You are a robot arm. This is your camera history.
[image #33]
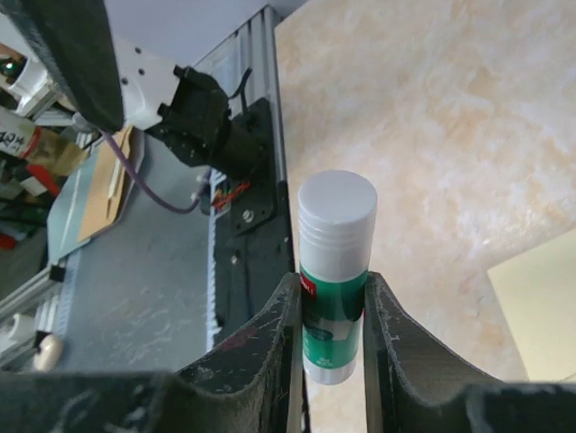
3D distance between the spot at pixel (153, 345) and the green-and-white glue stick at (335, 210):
54.8 centimetres
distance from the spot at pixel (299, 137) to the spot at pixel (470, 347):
33.3 centimetres
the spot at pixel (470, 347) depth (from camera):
33.0 centimetres
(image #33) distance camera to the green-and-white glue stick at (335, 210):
10.8 centimetres
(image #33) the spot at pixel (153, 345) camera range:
60.1 centimetres
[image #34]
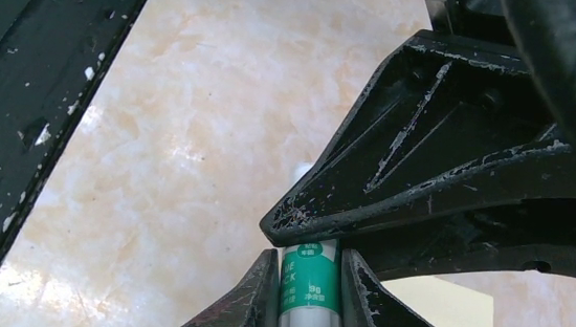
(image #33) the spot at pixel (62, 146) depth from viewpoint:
102.0 centimetres
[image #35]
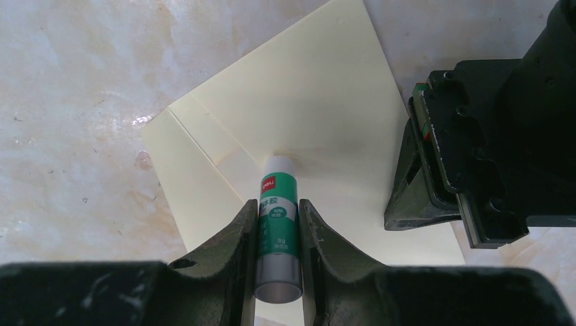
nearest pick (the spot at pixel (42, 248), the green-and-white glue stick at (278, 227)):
The green-and-white glue stick at (278, 227)
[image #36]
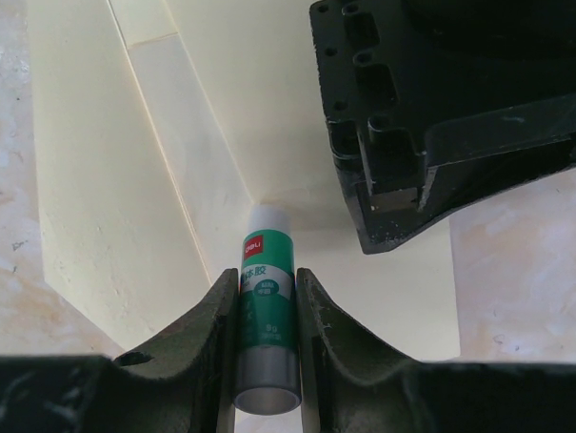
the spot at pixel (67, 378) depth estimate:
3.3 centimetres
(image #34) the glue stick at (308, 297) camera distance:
12.7 centimetres
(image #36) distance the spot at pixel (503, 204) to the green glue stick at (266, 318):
12.7 centimetres
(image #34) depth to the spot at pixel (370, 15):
52.7 centimetres
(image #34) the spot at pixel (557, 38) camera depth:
5.3 centimetres
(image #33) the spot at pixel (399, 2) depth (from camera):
54.0 centimetres
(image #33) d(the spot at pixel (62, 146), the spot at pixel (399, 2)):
77.0 centimetres
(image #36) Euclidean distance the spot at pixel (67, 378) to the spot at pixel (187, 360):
4.0 centimetres
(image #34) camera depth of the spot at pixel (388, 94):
15.5 centimetres
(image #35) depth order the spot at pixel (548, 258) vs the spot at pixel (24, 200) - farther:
The spot at pixel (548, 258)
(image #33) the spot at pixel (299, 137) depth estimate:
57.2 centimetres
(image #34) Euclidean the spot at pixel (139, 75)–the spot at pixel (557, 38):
36.8 centimetres
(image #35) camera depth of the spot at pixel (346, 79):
15.7 centimetres
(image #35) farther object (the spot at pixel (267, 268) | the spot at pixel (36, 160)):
The spot at pixel (36, 160)
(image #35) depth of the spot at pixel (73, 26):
13.2 centimetres
